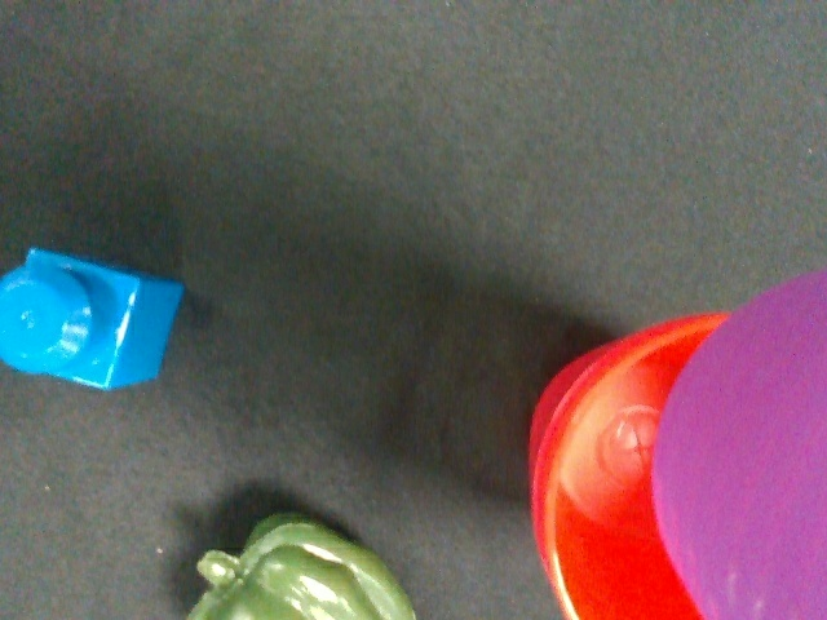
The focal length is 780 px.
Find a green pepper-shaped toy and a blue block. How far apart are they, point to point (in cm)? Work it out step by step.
Green pepper-shaped toy: at (304, 583), depth ≈ 20.6 cm
Blue block: at (85, 320), depth ≈ 19.6 cm
Difference across the image ≈ 8.7 cm
Depth difference = 20.6 - 19.6 = 1.0 cm
Distance = √(difference across the image² + depth difference²) = √(8.7² + 1.0²) = 8.8 cm
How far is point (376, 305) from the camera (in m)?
0.24
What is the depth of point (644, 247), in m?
0.24
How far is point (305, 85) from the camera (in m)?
0.25
